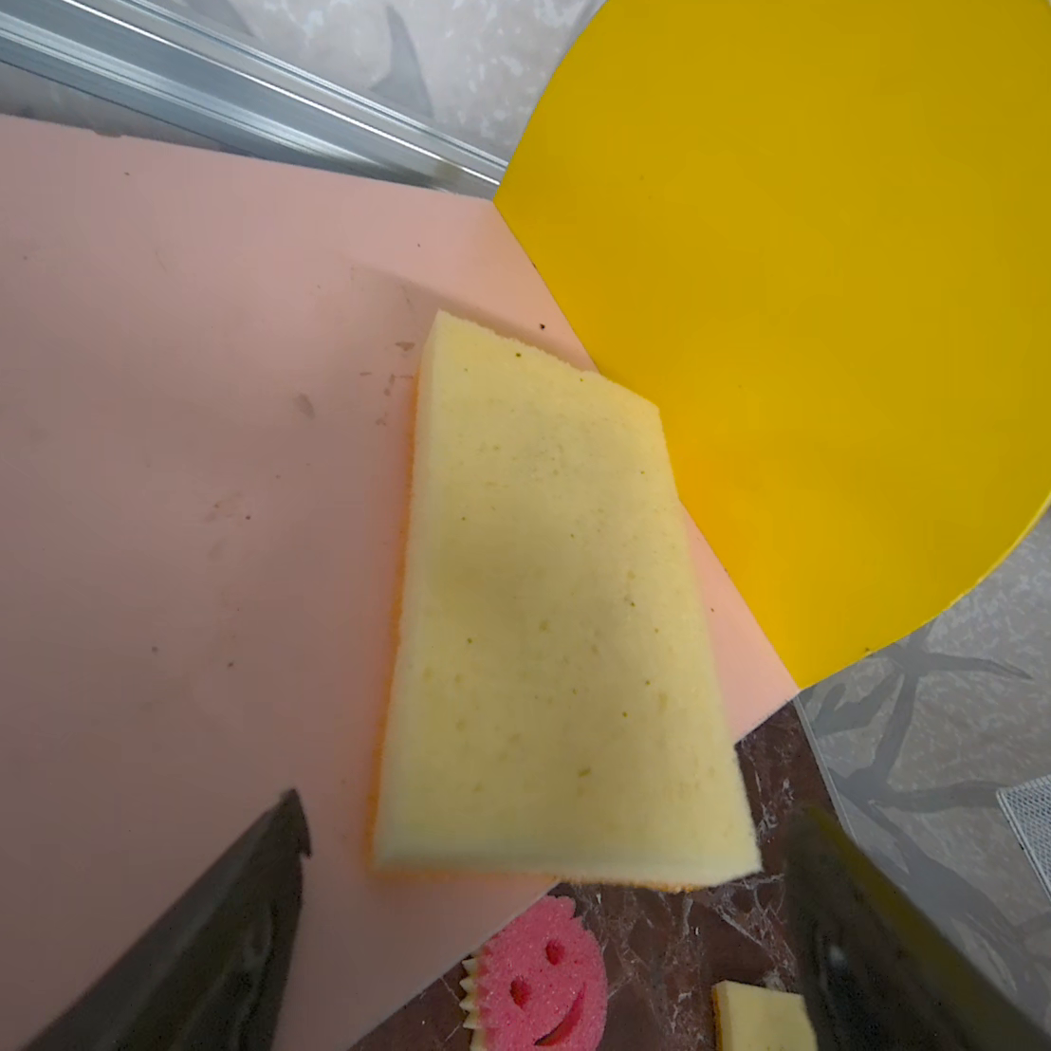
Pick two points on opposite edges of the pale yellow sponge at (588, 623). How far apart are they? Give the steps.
Actual size ~ 11.6 cm
Edge pixels: (563, 878), (612, 383)
Apparent size = sqrt((612 - 563)**2 + (878 - 383)**2) = 497 px
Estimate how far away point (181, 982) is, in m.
0.064
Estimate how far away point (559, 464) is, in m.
0.154
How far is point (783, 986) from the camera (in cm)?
57.8
